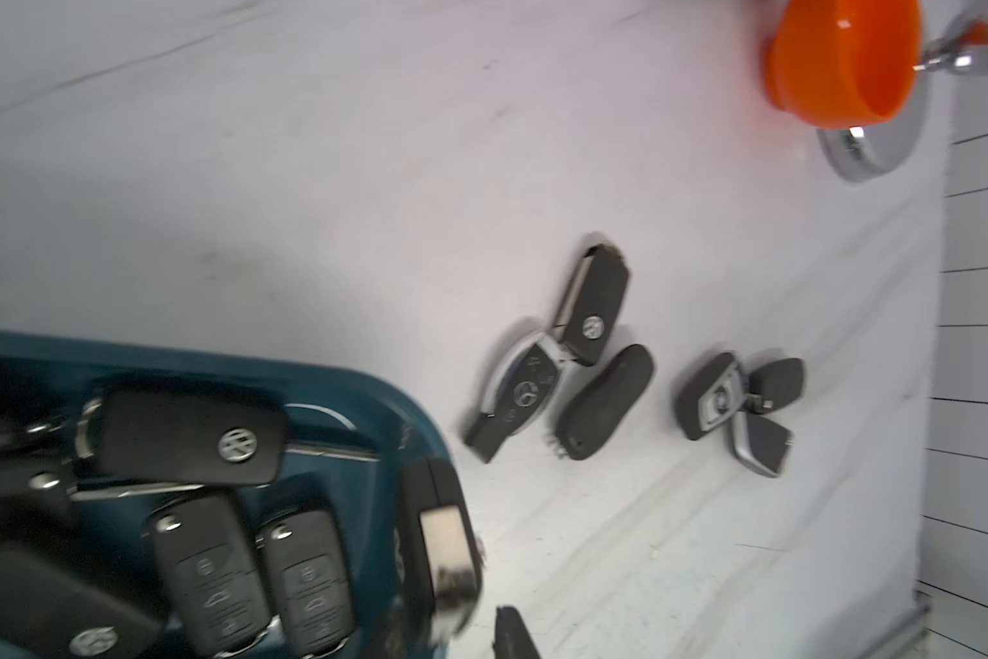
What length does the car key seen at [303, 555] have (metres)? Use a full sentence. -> Measured along its longest side, the car key seen at [303, 555] is about 0.064 m.
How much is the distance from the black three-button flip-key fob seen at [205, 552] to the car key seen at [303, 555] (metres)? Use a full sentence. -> The black three-button flip-key fob seen at [205, 552] and the car key seen at [303, 555] are 0.038 m apart.
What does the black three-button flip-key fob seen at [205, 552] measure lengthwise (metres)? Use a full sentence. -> Lengthwise, the black three-button flip-key fob seen at [205, 552] comes in at around 0.064 m.
